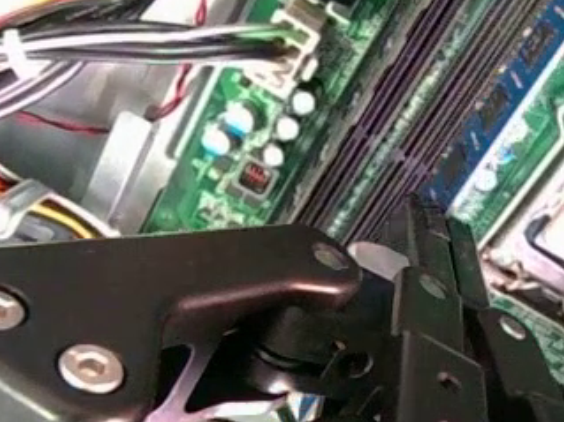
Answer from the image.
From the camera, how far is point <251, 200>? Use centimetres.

The camera is 21.8 cm from point <251, 200>.

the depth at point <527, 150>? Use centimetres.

Point <527, 150> sits about 19.8 cm away.

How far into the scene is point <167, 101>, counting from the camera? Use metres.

About 0.220 m from the camera.

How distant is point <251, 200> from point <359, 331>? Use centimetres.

It comes to 10.8 cm.

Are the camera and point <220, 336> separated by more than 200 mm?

no

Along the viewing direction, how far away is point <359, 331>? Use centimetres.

About 11.5 cm.

